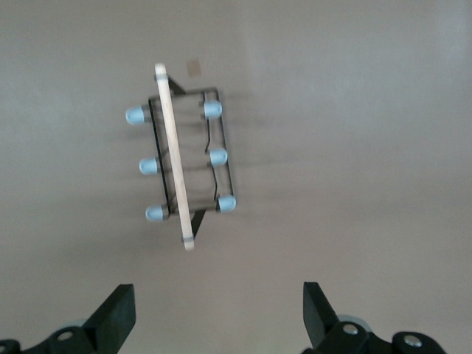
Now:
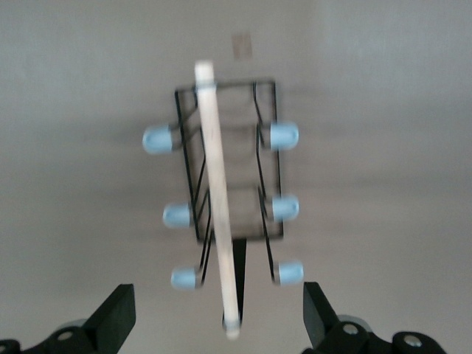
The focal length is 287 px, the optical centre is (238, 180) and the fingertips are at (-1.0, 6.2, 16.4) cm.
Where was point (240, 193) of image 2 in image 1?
[199, 173]
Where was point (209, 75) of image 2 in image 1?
[163, 71]
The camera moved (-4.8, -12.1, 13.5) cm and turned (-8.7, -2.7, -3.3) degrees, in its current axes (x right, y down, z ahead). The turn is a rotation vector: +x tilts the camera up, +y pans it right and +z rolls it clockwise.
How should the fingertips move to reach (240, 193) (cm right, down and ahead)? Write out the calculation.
Same point in image 1: (199, 173)
Lens distortion: small
With the camera's turn undone = (199, 173) rotated by (8.7, 2.7, 3.3) degrees = (214, 127)
Disparity in y = 127 - 193 = -66 px
Pixels from centre = 127 - 180 = -53 px
Depth = (focal length * move down - pixels from centre * move ahead) / disparity = (287 * (-12.1) - (-53) * 13.5) / (-66) = (-3472.7 - (-715.5)) / (-66) = -2757.2 / (-66) = 41.8 cm
Right of the camera = (x - centre x) * depth / focal length = (240 - 238) * 41.8 / 287 = 0.3 cm
Down from the camera = (y - centre y) * depth / focal length = (193 - 180) * 41.8 / 287 = 1.9 cm
Offset = (right, down, depth) - fingertips = (0.3, 1.9, 41.8) - (-1.0, 6.2, 16.4) = (1.3, -4.3, 25.4) cm
Is that point where the fingertips would close? no
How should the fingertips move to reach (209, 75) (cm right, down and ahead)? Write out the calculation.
Same point in image 1: (163, 71)
Lens distortion: small
With the camera's turn undone = (163, 71) rotated by (8.7, 2.7, 3.3) degrees = (180, 15)
Disparity in y = 15 - 75 = -60 px
Pixels from centre = 15 - 180 = -165 px
Depth = (focal length * move down - pixels from centre * move ahead) / disparity = (287 * (-12.1) - (-165) * 13.5) / (-60) = (-3472.7 - (-2227.5)) / (-60) = -1245.2 / (-60) = 20.8 cm
Right of the camera = (x - centre x) * depth / focal length = (209 - 238) * 20.8 / 287 = -2.1 cm
Down from the camera = (y - centre y) * depth / focal length = (75 - 180) * 20.8 / 287 = -7.6 cm
Offset = (right, down, depth) - fingertips = (-2.1, -7.6, 20.8) - (-1.0, 6.2, 16.4) = (-1.1, -13.8, 4.4) cm
Is that point where the fingertips would close? no
